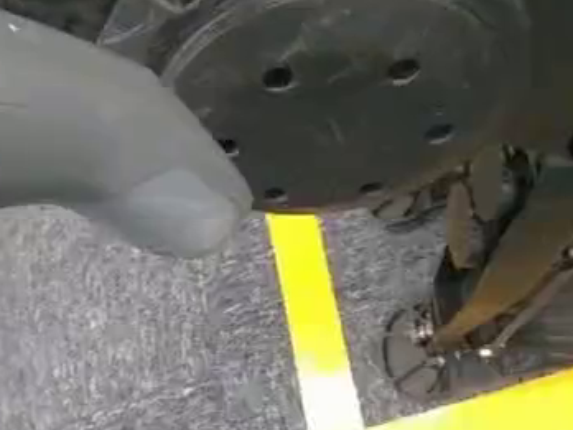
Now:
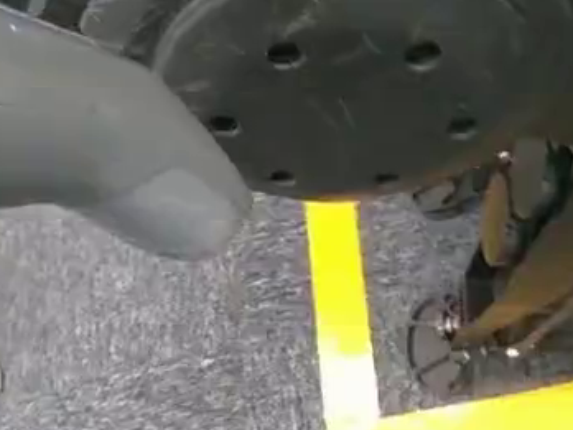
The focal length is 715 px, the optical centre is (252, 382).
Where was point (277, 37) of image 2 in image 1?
[273, 62]
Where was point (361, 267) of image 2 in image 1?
[331, 285]
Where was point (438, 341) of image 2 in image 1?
[413, 349]
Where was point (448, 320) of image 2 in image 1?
[421, 327]
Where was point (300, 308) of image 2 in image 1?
[275, 330]
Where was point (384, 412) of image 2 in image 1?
[367, 423]
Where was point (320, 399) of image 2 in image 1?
[303, 417]
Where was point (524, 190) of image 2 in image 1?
[485, 193]
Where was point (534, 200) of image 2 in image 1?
[496, 201]
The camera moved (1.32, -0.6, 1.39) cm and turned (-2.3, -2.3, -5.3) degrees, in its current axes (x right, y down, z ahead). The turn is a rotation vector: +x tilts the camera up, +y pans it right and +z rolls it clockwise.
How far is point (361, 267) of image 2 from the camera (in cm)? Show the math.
Same point in image 1: (331, 285)
Lens distortion: small
Corrected for the turn = (331, 285) rotated by (2.3, 2.3, 5.3) degrees = (371, 264)
Disparity in x = 371 - 361 = 10 px
Pixels from centre = 371 - 252 = 119 px
Depth = (focal length * move right - pixels from centre * move ahead) / disparity = (715 * 1.32 - 119 * 1.39) / 10 = (943.8 - 165.41) / 10 = 778.39 / 10 = 77.8 cm
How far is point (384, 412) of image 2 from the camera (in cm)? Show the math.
Same point in image 1: (367, 423)
Lens distortion: small
Corrected for the turn = (367, 423) rotated by (2.3, 2.3, 5.3) degrees = (393, 406)
Disparity in x = 393 - 384 = 9 px, too small to triangulate
Depth by eye: about 73.8 cm
